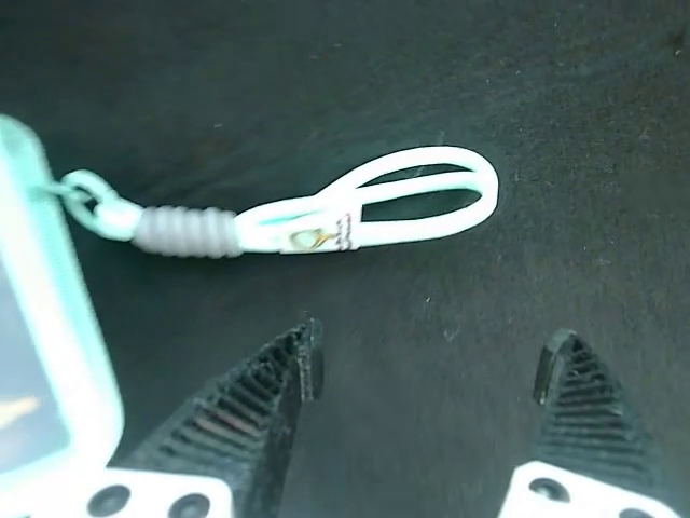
What distance is point (289, 205) from the camera at? A rough figure will do. 19 centimetres
Tell me how far into the scene point (431, 481) sits, measured from the camera. A rough figure will do. 21 centimetres
Estimate the camera's range to point (382, 277). A rough figure will do. 20 centimetres
Could you work out the distance between point (382, 277) and point (672, 421)? A rough figure will do. 14 centimetres
